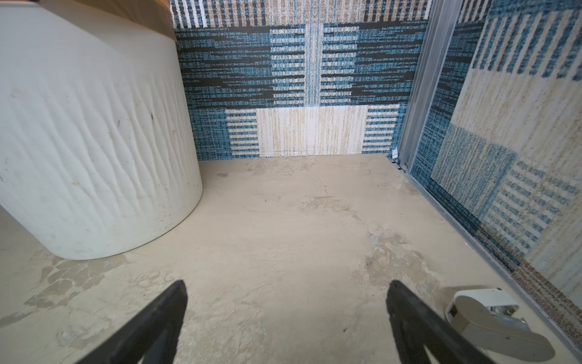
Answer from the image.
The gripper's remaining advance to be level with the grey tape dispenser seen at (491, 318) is 4.2 cm.
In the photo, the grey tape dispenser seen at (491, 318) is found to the right of the gripper.
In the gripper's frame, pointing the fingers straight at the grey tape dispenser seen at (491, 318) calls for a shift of 17.5 cm right and 8.9 cm down.
